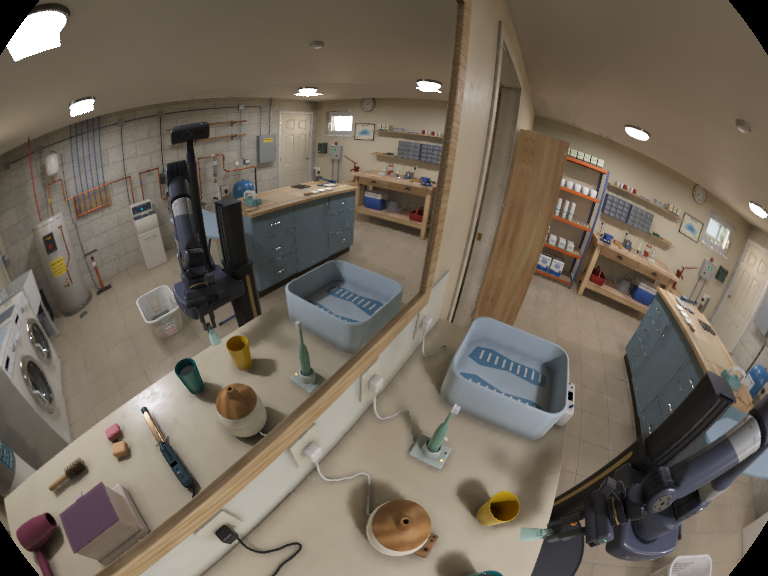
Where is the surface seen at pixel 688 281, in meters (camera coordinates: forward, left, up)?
(2.350, -4.922, 0.105)

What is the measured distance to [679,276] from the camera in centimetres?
233.7

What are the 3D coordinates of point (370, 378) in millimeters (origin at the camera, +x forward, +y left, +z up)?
(597, 31, -207)

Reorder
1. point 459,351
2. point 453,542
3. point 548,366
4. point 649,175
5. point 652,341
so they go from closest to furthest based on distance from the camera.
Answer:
point 453,542, point 459,351, point 548,366, point 652,341, point 649,175

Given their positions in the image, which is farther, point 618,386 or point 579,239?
point 579,239

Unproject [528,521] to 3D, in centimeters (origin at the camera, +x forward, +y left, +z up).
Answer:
(40.2, -34.0, -55.0)

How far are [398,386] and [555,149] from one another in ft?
6.491

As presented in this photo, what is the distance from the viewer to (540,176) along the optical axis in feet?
5.618

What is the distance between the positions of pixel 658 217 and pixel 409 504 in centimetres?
474.3

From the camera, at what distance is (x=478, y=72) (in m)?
0.584

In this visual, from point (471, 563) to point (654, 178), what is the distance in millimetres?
4710

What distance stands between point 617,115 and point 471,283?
2.198 m

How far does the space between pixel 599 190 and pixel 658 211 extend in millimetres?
1076

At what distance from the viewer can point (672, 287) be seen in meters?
2.452

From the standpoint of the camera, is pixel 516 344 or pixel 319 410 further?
pixel 516 344

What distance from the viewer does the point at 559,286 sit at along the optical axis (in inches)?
133.28

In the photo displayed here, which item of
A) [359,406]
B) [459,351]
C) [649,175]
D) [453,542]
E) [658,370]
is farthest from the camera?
[649,175]

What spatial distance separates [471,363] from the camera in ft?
2.703

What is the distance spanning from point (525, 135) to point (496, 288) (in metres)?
1.348

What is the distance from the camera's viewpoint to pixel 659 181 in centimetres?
222.1

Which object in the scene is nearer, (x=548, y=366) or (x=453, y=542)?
(x=453, y=542)

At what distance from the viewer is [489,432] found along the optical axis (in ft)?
2.084

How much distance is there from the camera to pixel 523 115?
1758mm
